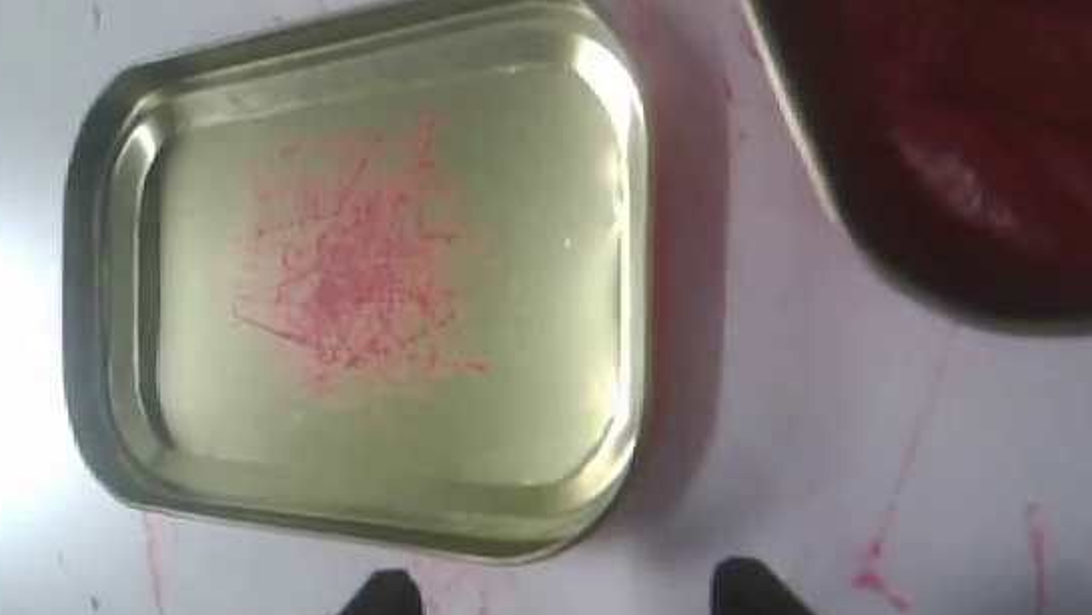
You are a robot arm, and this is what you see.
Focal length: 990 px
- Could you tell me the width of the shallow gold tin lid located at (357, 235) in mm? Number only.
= 94
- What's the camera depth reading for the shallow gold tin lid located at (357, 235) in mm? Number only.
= 184
